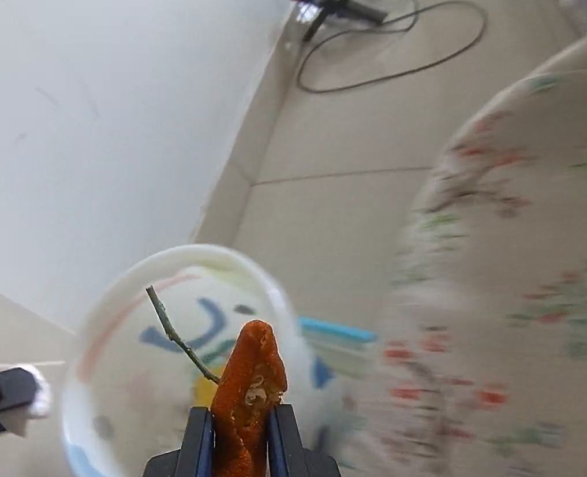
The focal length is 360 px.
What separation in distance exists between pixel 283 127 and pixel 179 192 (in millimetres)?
361

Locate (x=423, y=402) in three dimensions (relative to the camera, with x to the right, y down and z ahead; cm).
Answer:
(5.6, 6.6, 14.9)

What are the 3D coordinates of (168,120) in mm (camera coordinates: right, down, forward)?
(-197, -197, 604)

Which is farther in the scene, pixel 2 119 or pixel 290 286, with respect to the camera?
pixel 290 286

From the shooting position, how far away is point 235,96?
29.49 inches

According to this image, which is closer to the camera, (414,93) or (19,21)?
(19,21)

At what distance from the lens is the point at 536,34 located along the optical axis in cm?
70.4

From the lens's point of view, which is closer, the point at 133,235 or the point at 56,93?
the point at 56,93

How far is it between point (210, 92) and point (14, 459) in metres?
0.65

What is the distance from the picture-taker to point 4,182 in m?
0.37

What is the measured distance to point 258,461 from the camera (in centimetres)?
9.9

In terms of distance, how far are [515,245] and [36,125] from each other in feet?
1.67

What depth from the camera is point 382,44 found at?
0.92 metres

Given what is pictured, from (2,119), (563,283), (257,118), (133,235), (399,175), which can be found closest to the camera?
(563,283)

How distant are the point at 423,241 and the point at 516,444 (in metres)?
0.10

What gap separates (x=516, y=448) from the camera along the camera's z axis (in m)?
0.12

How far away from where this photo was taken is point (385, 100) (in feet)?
2.60

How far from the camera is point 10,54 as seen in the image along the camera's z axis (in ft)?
1.21

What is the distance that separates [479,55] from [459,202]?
0.76m

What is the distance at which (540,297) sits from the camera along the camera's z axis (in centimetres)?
15.0

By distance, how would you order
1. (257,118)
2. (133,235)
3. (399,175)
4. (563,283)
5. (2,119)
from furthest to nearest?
(257,118)
(399,175)
(133,235)
(2,119)
(563,283)

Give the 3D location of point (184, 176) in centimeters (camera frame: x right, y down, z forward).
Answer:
(-17.6, -10.5, 63.2)

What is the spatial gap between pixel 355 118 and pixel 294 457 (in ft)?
2.58
